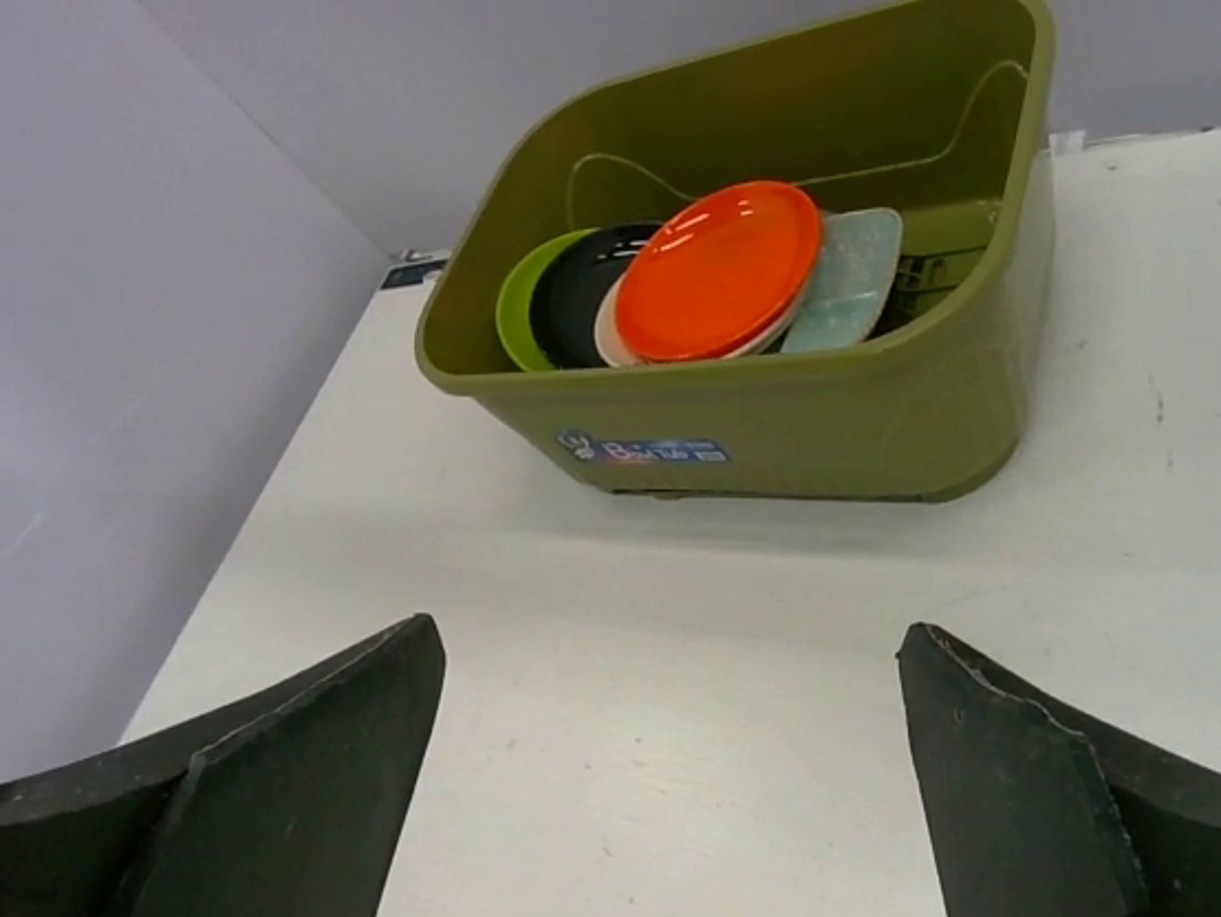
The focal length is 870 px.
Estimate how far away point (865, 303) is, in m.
0.513
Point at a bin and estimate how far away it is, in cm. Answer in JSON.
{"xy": [882, 419], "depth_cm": 44.0}
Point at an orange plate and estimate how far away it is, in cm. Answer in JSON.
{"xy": [717, 270], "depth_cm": 57.0}
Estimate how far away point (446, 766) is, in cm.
59.6
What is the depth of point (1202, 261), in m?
0.523
